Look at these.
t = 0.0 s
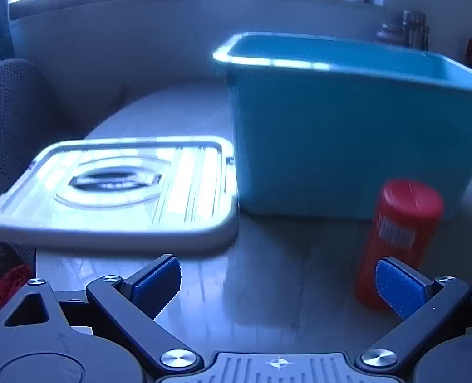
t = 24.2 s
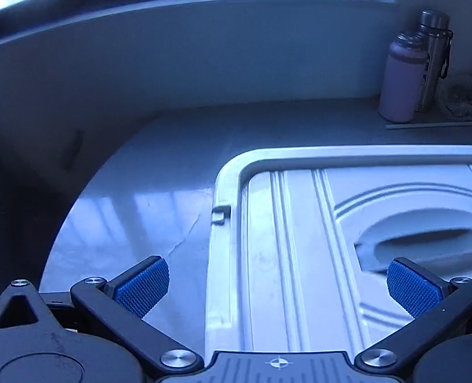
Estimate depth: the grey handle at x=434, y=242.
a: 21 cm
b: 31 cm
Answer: a
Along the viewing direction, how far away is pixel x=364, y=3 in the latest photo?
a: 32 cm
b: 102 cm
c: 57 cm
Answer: c
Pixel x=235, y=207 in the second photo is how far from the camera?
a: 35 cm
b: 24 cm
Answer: b
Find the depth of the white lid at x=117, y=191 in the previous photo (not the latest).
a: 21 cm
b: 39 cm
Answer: b
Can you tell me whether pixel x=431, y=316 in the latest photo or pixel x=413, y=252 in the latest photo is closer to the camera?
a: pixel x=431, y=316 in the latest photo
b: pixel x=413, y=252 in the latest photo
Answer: a
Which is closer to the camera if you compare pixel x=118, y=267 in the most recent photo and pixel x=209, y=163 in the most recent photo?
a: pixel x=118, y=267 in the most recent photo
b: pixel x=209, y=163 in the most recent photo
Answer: a
